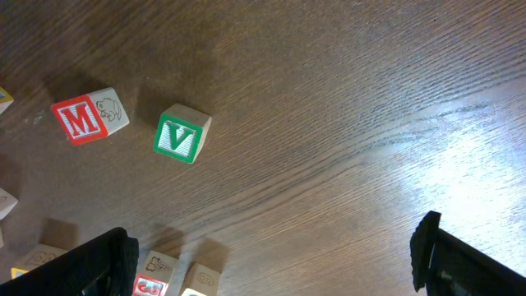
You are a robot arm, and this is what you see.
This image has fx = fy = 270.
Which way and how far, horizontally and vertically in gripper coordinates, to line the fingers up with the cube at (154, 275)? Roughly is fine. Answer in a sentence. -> The sideways and vertical offset from the gripper's axis to the cube at (154, 275) is 99 mm to the left and 138 mm down.
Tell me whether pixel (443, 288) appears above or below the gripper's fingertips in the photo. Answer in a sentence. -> In the photo, pixel (443, 288) is below the gripper's fingertips.
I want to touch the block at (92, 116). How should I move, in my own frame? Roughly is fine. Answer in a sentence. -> 113 mm to the left, 16 mm up and 97 mm forward to get there.
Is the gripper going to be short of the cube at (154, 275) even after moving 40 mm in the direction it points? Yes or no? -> Yes.
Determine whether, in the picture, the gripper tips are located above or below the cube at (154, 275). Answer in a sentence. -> In the picture, the gripper tips are above the cube at (154, 275).
